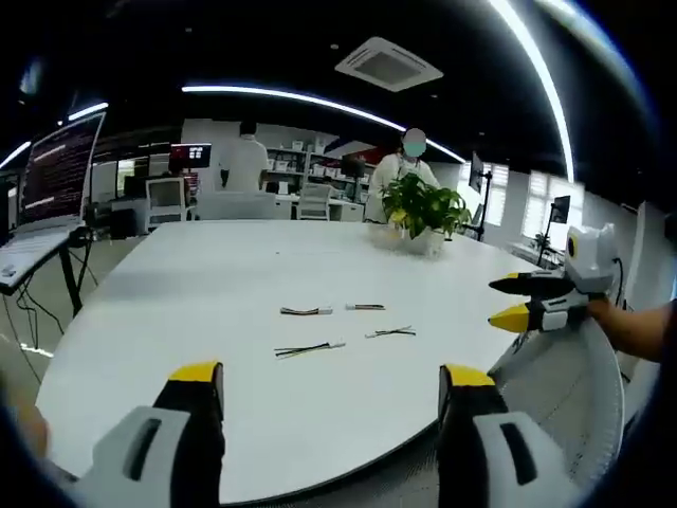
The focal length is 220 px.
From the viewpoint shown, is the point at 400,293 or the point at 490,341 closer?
the point at 490,341

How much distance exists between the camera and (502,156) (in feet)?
12.624

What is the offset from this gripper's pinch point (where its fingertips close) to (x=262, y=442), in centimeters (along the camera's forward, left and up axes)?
(2.6, 6.5, -11.7)

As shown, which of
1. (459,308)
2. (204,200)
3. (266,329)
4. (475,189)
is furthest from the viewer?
(475,189)

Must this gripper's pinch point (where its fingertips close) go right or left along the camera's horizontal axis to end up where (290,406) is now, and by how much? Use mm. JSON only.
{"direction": "left", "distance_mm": 45}

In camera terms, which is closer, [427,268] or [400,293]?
[400,293]

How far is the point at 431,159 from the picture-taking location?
19.617 ft

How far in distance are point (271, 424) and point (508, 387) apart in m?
0.325

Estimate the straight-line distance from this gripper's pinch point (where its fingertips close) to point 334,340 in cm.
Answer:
20.8

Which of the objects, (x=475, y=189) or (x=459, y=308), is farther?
(x=475, y=189)

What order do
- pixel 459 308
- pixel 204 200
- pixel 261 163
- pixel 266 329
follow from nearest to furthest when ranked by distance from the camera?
1. pixel 266 329
2. pixel 459 308
3. pixel 204 200
4. pixel 261 163

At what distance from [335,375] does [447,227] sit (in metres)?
0.780

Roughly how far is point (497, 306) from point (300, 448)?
58.4 centimetres

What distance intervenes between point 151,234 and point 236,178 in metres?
1.836

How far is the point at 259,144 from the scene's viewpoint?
2.254 metres

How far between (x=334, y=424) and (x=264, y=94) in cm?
514.7

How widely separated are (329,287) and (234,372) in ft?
0.977

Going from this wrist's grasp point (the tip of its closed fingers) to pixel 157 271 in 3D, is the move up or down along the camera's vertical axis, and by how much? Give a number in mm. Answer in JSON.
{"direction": "up", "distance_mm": 30}

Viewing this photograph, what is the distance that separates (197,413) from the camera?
2.24 inches

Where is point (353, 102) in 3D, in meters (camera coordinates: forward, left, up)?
(3.489, -0.361, 3.118)

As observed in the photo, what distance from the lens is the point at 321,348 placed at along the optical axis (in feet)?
0.986

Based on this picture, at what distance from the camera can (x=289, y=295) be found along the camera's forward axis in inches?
17.12

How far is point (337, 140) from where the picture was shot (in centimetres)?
573.3

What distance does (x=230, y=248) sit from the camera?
2.169ft

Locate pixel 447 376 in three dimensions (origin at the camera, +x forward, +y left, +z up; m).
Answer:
(0.092, -0.057, -0.057)

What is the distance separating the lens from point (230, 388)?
20.3 cm

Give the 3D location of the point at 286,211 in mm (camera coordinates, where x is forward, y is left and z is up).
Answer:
(3059, 696, 740)
